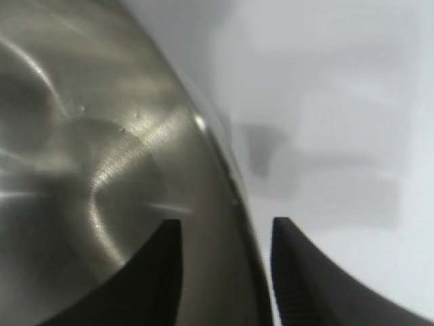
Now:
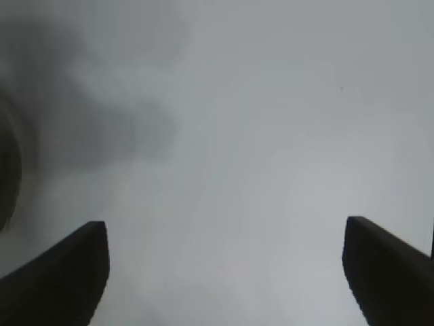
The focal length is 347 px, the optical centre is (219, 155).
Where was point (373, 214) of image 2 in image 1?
out of view
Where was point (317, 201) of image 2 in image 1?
out of view
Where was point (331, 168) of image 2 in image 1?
out of view
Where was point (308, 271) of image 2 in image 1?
out of view
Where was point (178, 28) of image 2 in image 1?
out of view
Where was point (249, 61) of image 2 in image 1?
out of view
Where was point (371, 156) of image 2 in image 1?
out of view
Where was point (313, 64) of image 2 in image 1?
out of view
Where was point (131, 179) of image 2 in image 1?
out of view
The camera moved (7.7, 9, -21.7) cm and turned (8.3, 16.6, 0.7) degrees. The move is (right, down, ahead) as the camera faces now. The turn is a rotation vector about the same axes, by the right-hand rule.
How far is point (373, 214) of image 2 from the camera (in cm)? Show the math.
In image 1: out of view, so can't triangulate
Depth by eye ~ 38.3 cm
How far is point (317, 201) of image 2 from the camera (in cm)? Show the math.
In image 1: out of view, so can't triangulate
Depth by eye ~ 38.0 cm
